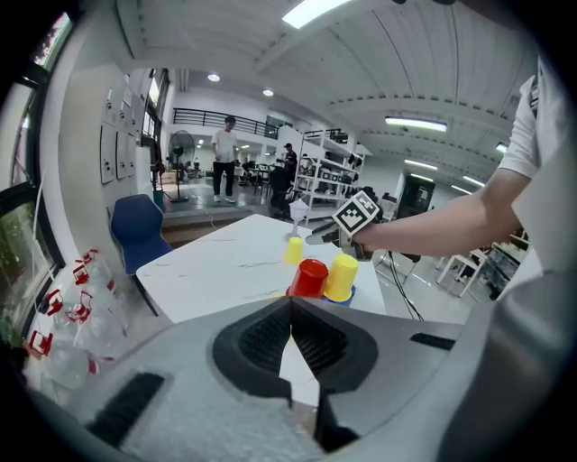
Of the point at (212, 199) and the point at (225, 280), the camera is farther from the point at (212, 199).
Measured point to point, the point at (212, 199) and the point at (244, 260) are 315 cm apart.
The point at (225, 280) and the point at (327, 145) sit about 337 cm from each other.
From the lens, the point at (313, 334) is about 8 cm away.
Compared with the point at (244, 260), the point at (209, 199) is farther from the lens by 248 cm.
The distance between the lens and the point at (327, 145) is 277 cm.
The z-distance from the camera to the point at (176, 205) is 228 cm.
